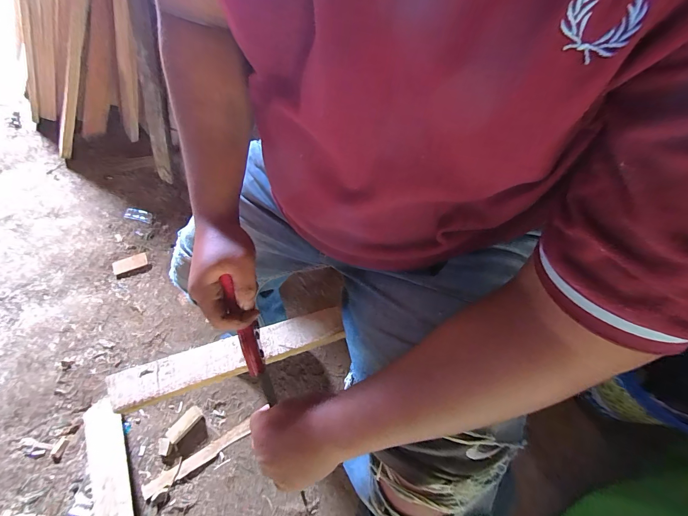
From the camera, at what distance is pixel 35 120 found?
1.340 meters

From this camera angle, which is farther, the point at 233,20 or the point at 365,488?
the point at 365,488

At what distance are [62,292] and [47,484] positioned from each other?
58.6 centimetres

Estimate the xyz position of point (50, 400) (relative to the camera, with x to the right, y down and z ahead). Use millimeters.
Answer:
(-920, 448, 987)

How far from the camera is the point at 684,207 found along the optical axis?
0.139m

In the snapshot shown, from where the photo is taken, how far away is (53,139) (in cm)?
134.7

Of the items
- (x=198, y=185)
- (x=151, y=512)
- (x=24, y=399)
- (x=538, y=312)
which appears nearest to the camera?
(x=538, y=312)

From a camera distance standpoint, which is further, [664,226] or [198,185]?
[198,185]

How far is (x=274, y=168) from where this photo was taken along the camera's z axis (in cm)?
34.1

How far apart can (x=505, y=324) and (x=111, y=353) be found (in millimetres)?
1255

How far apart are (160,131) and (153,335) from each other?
68.7 centimetres

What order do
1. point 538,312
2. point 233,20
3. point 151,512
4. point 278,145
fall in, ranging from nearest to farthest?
point 538,312, point 233,20, point 278,145, point 151,512

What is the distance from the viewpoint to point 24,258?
1.141 meters

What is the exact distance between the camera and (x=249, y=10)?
0.218 metres

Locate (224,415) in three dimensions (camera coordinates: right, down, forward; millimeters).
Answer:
(-374, 491, 987)

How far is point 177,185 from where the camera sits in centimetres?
126.5

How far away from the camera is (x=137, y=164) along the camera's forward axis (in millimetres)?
1297

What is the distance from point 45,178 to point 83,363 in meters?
0.776

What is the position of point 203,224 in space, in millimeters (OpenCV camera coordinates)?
(-160, -38, 359)

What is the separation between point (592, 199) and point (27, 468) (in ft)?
4.742

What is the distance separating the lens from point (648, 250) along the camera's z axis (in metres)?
0.149

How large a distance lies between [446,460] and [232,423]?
2.778 feet
